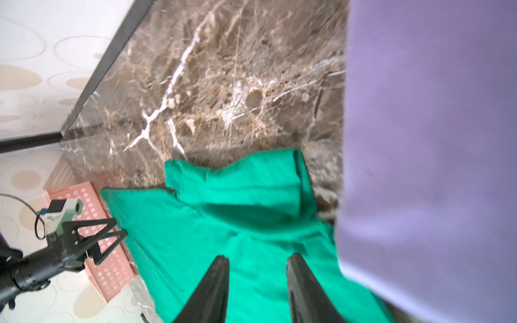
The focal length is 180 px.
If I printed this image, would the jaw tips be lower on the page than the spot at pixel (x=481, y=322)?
No.
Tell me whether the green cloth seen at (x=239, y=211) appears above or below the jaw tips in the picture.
In the picture, the green cloth seen at (x=239, y=211) is above the jaw tips.
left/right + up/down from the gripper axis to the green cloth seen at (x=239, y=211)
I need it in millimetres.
You'd move 18 millimetres to the left and 31 millimetres down.
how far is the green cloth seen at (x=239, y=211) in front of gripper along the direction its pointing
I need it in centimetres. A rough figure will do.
About 7 centimetres, forward only.
